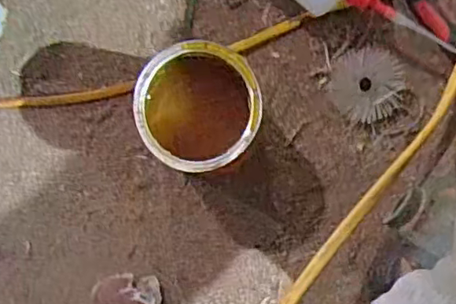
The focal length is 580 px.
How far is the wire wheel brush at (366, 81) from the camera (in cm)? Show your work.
Edge pixels: (325, 87), (407, 87)
Physical size parallel to the image plane ~ 5.7 cm
Apparent size = 407 - 325 = 82 px
Depth = focal length * physical size / apparent size = 580 * 5.7 / 82 = 40.3 cm
